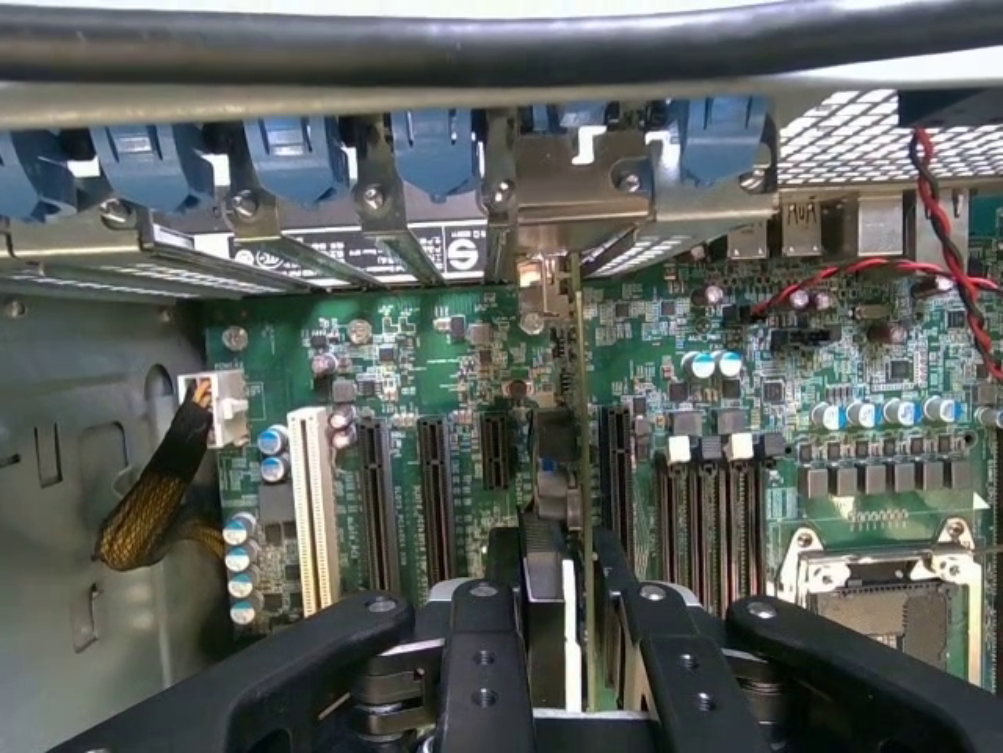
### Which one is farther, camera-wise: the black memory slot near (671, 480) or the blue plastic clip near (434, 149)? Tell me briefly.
The black memory slot, it's more distant.

